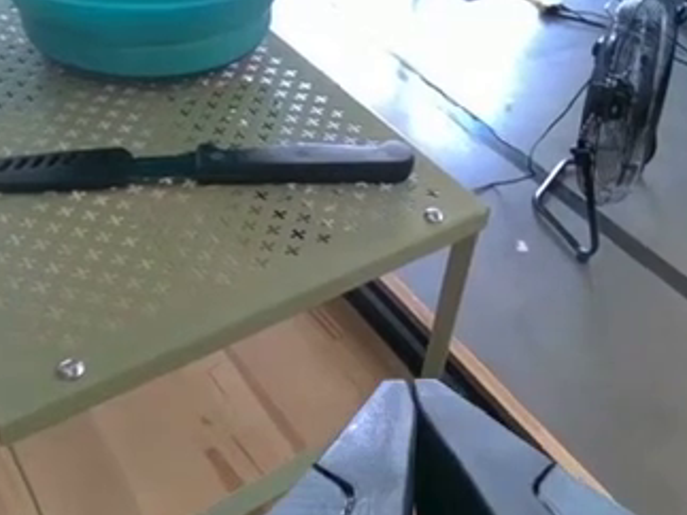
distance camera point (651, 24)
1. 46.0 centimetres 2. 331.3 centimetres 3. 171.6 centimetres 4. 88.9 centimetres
3
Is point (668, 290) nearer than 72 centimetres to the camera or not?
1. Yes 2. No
2
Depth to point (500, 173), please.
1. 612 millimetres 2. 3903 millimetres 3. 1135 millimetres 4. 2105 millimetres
4
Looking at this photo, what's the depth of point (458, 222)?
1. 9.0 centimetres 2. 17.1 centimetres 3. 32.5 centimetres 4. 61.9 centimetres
3
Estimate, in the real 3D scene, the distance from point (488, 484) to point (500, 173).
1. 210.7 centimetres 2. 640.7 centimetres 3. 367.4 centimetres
1
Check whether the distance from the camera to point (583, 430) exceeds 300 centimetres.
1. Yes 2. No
2
